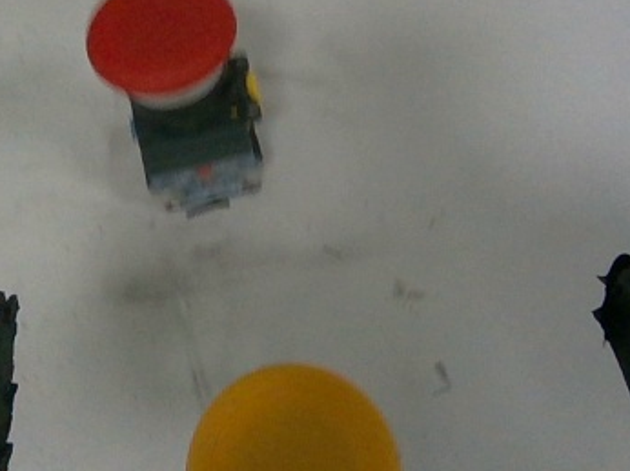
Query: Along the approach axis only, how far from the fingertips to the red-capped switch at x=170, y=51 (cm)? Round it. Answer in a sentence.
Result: The remaining forward travel before the fingers are even with the red-capped switch at x=170, y=51 is 9 centimetres.
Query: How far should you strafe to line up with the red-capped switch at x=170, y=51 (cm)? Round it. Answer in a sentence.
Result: The lateral shift required before the jaws line up with the red-capped switch at x=170, y=51 is 2 centimetres to the left.
